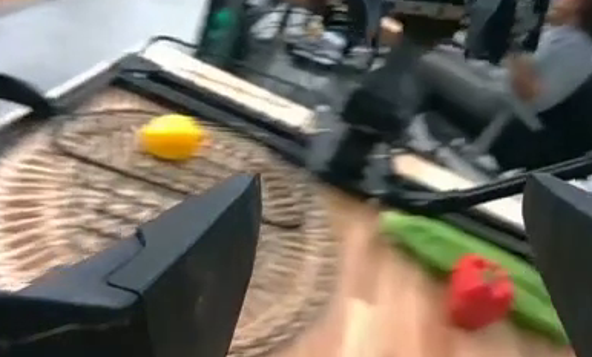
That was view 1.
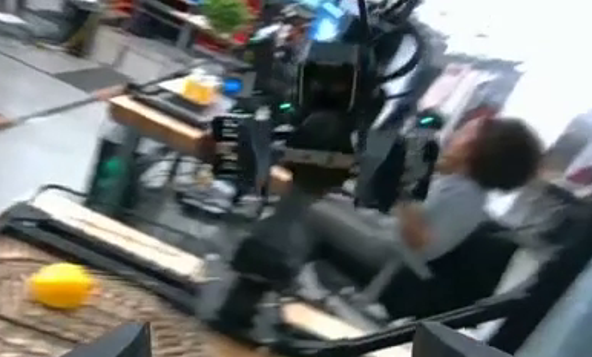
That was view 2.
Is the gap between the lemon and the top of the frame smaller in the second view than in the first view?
no
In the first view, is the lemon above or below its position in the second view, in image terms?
above
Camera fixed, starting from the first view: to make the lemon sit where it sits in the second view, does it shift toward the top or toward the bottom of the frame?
toward the bottom
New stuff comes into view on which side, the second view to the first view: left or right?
left
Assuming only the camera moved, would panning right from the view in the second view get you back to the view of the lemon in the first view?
no
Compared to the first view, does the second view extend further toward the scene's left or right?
right
